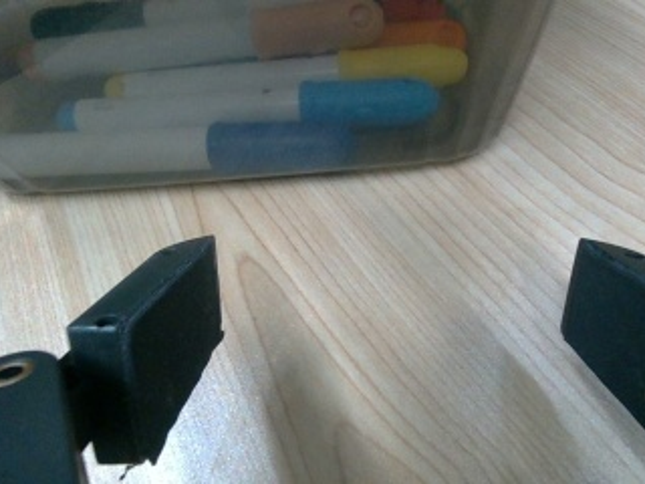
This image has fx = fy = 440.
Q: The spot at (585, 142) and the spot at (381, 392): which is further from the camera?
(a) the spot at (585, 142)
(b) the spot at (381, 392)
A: (a) the spot at (585, 142)
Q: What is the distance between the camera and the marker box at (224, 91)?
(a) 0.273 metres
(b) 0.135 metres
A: (b) 0.135 metres
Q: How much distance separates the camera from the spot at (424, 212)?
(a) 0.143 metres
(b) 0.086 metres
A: (a) 0.143 metres
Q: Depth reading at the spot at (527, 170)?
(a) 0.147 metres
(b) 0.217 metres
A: (a) 0.147 metres
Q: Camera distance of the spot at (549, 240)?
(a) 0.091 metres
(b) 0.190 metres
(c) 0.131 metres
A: (c) 0.131 metres
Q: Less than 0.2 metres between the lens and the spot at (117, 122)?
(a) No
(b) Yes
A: (b) Yes
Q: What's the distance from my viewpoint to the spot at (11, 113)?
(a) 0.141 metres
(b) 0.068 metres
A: (a) 0.141 metres
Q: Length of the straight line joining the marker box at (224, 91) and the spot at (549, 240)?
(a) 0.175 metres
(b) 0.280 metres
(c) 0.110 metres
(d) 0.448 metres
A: (c) 0.110 metres
